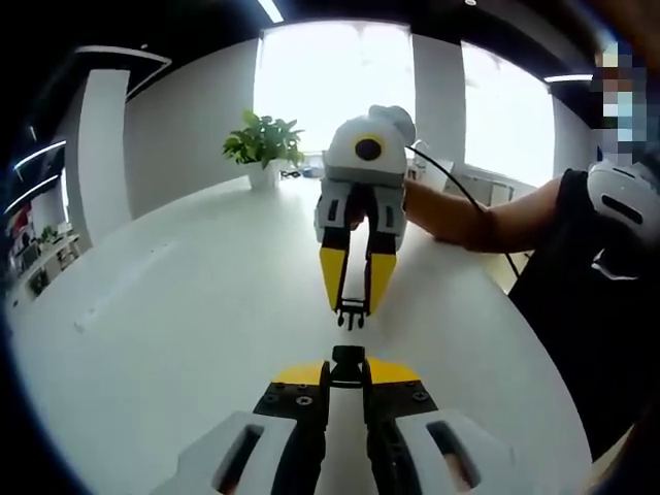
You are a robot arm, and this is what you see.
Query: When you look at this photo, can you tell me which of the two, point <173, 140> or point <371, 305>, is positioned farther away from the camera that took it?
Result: point <173, 140>
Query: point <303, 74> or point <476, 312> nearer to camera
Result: point <476, 312>
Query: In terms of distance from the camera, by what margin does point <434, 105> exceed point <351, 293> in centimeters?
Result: 144
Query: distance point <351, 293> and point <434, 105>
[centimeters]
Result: 236
